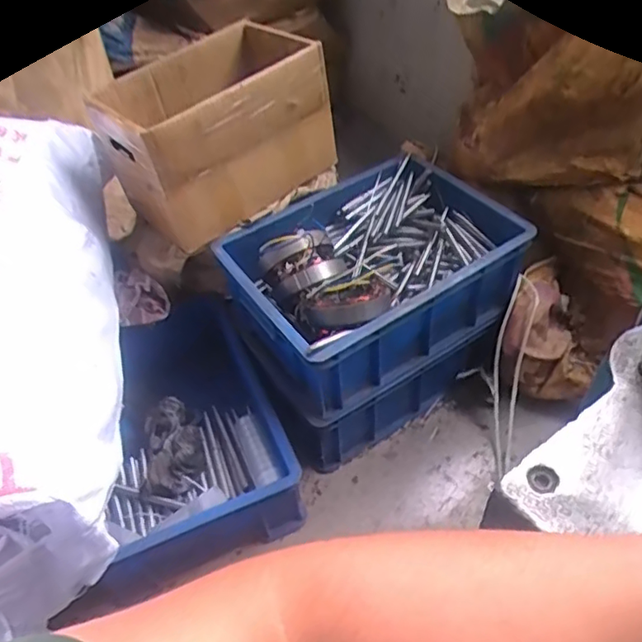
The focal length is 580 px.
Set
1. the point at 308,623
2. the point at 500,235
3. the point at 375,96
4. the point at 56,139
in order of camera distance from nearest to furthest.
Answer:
the point at 308,623 → the point at 500,235 → the point at 56,139 → the point at 375,96

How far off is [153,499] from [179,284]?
13.49 inches

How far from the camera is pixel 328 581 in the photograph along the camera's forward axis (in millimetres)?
249

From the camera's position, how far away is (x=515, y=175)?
39.78 inches

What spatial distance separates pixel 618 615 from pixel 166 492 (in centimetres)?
67.0

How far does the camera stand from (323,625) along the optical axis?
0.24 metres

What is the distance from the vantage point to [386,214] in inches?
38.91

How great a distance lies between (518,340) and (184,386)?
0.60 metres

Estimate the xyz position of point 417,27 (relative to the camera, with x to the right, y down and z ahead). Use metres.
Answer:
(0.231, -0.705, 1.398)

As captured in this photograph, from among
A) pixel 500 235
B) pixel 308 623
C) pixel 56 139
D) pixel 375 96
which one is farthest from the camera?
pixel 375 96

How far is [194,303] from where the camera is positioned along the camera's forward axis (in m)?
0.99

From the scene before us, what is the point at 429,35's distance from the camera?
139.4cm

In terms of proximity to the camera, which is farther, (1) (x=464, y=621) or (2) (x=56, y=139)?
(2) (x=56, y=139)

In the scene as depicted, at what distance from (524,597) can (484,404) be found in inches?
30.07

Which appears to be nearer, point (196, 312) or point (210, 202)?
point (210, 202)

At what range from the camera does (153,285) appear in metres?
0.94

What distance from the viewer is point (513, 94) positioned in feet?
3.09

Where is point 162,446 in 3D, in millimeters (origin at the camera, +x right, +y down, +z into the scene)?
(-237, 188, 874)

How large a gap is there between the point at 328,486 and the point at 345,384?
0.20 meters

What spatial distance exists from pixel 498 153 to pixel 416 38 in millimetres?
582

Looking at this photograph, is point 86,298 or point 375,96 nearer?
point 86,298

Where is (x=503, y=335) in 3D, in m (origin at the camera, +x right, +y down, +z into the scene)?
(0.294, 0.023, 0.936)

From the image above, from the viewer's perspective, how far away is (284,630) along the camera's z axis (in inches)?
9.35
